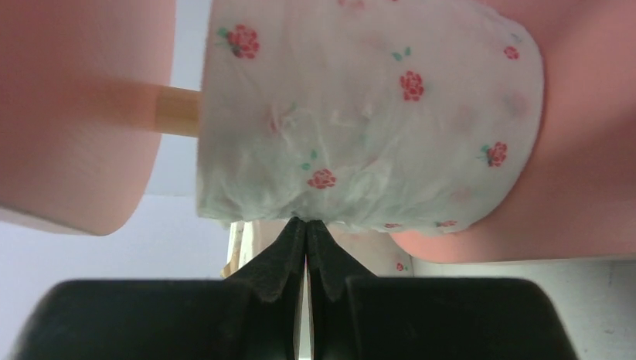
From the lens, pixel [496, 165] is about 12.0 centimetres away.
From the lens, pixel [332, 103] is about 9.8 centimetres away.
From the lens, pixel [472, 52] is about 11.1 centimetres away.
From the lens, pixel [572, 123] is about 10.8 centimetres away.
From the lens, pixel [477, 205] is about 13.1 centimetres away.
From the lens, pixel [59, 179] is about 9.1 centimetres away.
